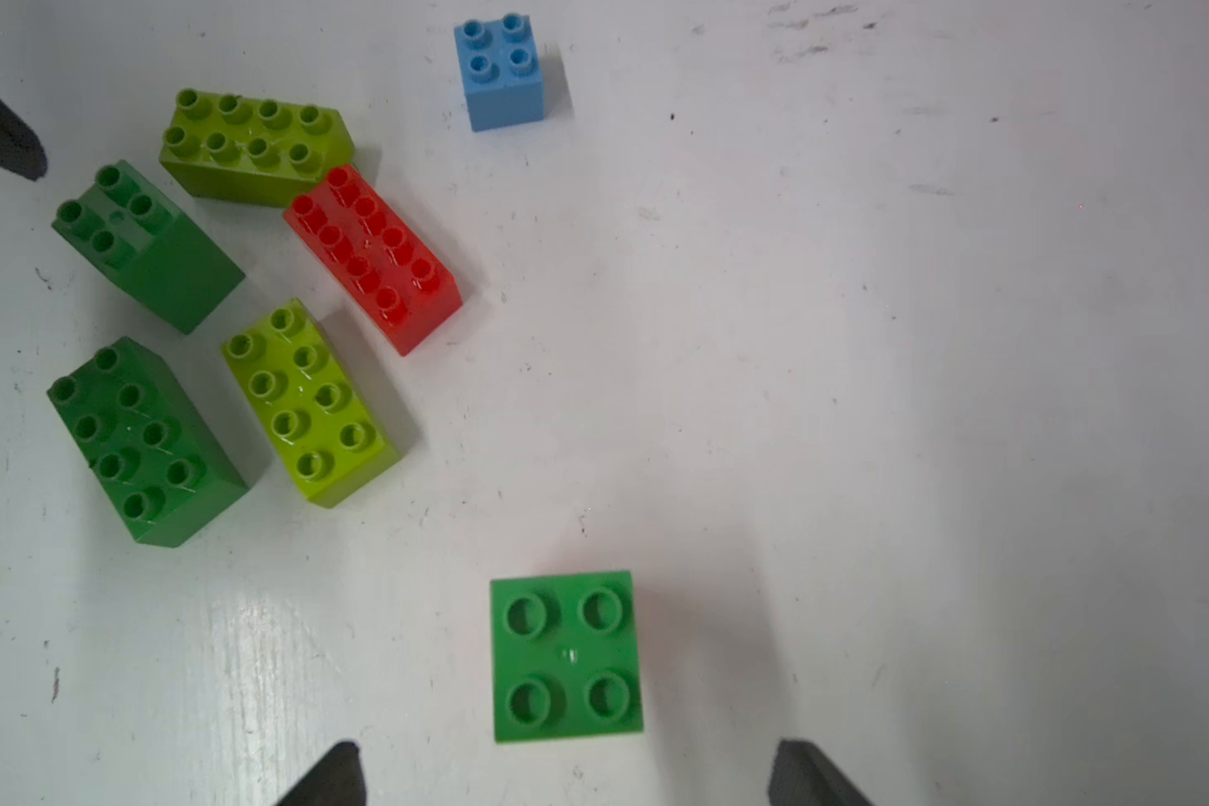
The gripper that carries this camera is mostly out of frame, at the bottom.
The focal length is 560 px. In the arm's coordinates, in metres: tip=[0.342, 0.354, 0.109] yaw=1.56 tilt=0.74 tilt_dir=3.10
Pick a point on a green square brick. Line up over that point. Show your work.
Green square brick: at (567, 657)
Going straight down, the gripper lands at: (564, 748)
Offset right in the image ~ 0.001 m
Offset up in the image ~ 0.017 m
Image right, in the arm's axes = (cos(yaw), sin(yaw)) = (cos(1.56), sin(1.56)) = (0.011, 1.000)
Image up, in the arm's axes = (-sin(yaw), cos(yaw)) = (-1.000, 0.011)
Move = offset right * image right + offset up * image up = 0.001 * (0.011, 1.000) + 0.017 * (-1.000, 0.011) = (-0.017, 0.001) m
Target = tip + move = (0.342, 0.354) + (-0.017, 0.001) = (0.325, 0.355) m
Distance to move = sqrt((-0.017)**2 + 0.001**2) = 0.017 m
Lined up already (within 0.02 m)? 0.017 < 0.02, so yes
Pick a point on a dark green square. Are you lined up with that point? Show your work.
Dark green square: at (144, 243)
Going straight down, the gripper lands at: (564, 748)
Offset right in the image ~ -0.141 m
Offset up in the image ~ 0.137 m
Image right, in the arm's axes = (cos(yaw), sin(yaw)) = (cos(1.56), sin(1.56)) = (0.011, 1.000)
Image up, in the arm's axes = (-sin(yaw), cos(yaw)) = (-1.000, 0.011)
Move = offset right * image right + offset up * image up = -0.141 * (0.011, 1.000) + 0.137 * (-1.000, 0.011) = (-0.139, -0.139) m
Target = tip + move = (0.342, 0.354) + (-0.139, -0.139) = (0.203, 0.215) m
Distance to move = sqrt((-0.139)**2 + (-0.139)**2) = 0.197 m
Lined up (within 0.02 m)? 0.197 >= 0.02, so no
